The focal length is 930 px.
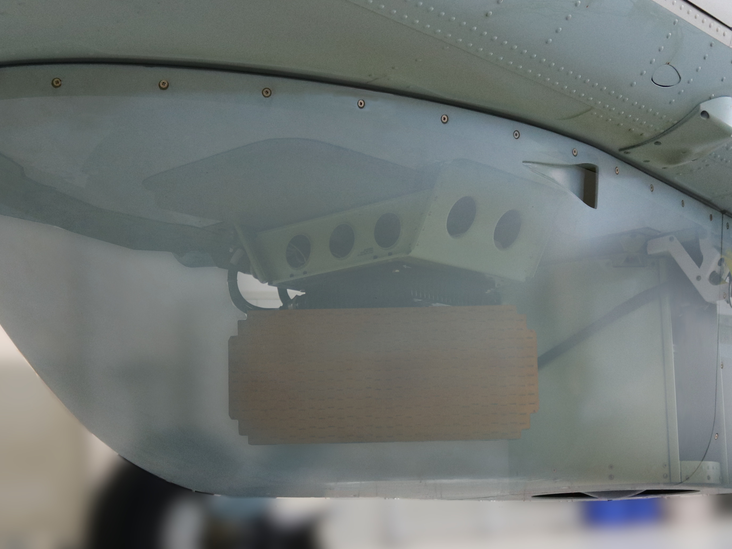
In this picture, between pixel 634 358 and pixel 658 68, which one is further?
pixel 634 358

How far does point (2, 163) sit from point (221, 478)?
723 mm

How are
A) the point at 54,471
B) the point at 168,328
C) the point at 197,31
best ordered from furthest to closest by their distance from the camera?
the point at 54,471
the point at 168,328
the point at 197,31

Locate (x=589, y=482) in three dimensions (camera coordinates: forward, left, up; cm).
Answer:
(202, -49, -46)

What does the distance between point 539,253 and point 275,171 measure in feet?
1.83

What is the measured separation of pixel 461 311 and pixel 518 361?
150 millimetres

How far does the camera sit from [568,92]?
66.0 inches

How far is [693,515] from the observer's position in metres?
7.34

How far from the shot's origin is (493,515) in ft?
24.4

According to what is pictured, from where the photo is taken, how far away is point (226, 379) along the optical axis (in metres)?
1.75

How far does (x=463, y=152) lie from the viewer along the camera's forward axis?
5.60 ft

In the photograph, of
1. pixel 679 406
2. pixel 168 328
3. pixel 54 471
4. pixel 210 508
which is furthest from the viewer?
pixel 210 508

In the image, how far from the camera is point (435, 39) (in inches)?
58.7

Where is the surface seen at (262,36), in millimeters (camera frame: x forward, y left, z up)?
(1460, 158, 366)

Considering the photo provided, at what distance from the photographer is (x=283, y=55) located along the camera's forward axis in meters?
1.52

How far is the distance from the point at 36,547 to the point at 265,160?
405 cm

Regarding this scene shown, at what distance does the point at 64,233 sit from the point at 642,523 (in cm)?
660

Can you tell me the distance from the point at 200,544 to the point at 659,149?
5185mm

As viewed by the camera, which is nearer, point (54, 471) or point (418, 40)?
point (418, 40)

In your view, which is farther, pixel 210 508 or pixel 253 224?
pixel 210 508

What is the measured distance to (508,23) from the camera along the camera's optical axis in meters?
1.49

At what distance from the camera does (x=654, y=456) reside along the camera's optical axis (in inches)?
81.7

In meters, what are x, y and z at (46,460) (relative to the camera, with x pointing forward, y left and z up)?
(5.10, 1.74, -1.01)
